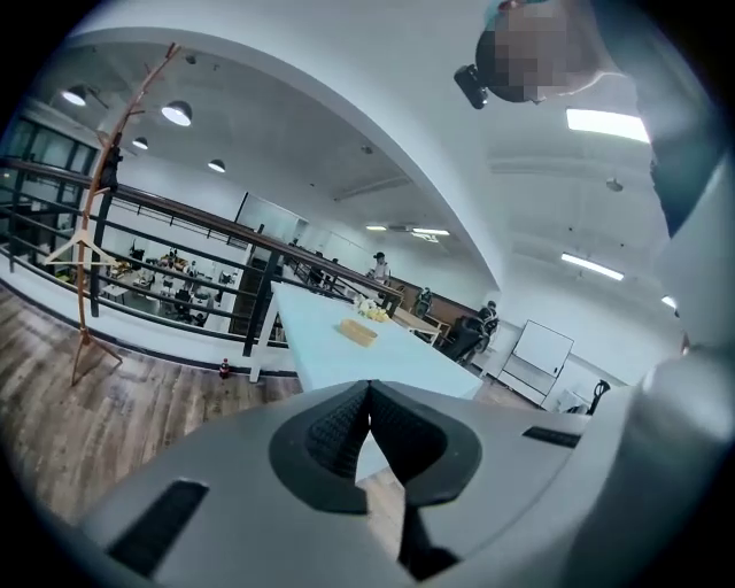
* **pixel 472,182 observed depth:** 74 in
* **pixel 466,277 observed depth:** 179 in
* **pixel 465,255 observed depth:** 184 in
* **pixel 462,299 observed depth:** 178 in
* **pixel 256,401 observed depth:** 36 in
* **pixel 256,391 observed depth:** 40 in
